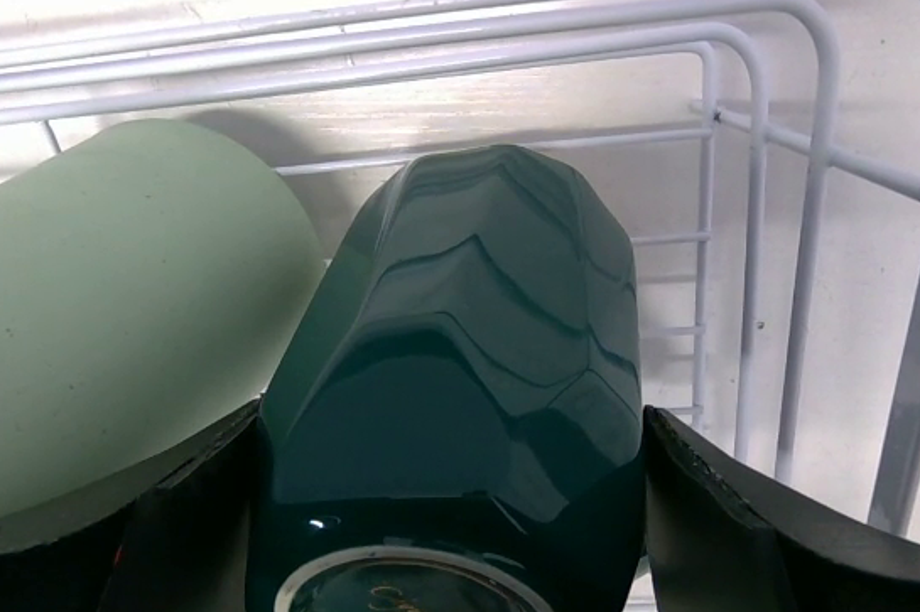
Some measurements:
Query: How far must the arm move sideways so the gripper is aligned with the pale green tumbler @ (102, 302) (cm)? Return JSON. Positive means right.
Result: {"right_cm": -6.8}
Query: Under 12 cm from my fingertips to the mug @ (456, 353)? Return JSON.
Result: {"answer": true}
